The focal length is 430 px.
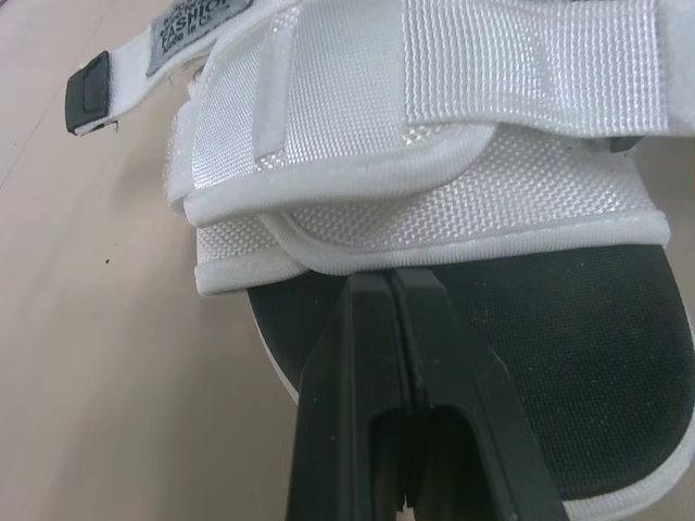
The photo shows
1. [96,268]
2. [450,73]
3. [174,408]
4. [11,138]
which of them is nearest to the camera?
[450,73]

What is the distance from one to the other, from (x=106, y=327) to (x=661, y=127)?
161 millimetres

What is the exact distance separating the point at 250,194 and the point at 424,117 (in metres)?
0.039

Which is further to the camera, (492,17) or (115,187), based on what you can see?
(115,187)

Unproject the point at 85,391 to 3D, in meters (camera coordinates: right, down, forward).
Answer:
(-0.083, 0.041, 0.131)

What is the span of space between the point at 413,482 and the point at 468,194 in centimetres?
5.3

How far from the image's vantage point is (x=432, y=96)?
0.251 feet

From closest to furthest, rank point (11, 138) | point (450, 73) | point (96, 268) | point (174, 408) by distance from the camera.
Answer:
point (450, 73), point (174, 408), point (96, 268), point (11, 138)

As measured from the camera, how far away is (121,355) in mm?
134

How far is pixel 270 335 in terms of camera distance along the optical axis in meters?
0.106

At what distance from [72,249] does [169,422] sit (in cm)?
10.0

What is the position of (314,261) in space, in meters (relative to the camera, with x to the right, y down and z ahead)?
(-0.008, 0.000, 0.091)

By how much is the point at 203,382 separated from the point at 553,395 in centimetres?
8.9

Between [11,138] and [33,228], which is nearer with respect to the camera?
[33,228]

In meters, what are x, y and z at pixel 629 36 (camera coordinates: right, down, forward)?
(0.052, -0.042, 0.078)

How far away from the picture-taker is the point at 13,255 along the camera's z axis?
183 millimetres

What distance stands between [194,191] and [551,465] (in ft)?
0.306

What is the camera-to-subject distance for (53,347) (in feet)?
0.478

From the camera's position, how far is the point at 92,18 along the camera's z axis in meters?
0.323

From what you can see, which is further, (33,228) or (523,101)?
(33,228)

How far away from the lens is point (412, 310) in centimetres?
6.9

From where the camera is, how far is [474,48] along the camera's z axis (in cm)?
7.8

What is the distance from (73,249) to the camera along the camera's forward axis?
173mm
